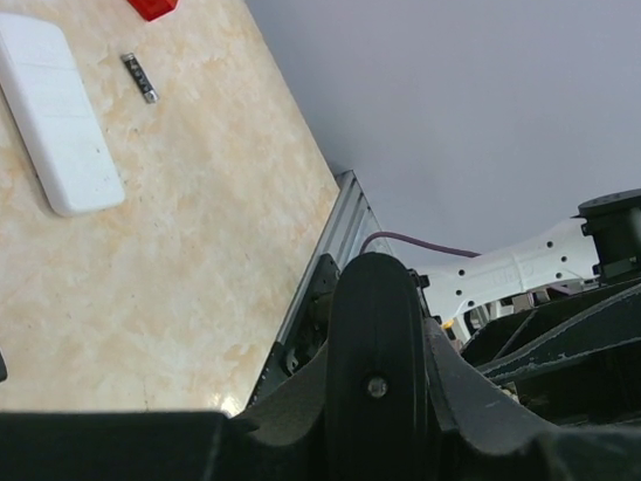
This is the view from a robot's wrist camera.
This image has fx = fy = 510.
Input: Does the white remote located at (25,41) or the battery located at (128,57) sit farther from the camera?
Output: battery
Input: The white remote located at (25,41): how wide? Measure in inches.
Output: 2.0
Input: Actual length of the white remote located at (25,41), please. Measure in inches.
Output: 5.2
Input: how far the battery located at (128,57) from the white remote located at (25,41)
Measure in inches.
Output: 4.1
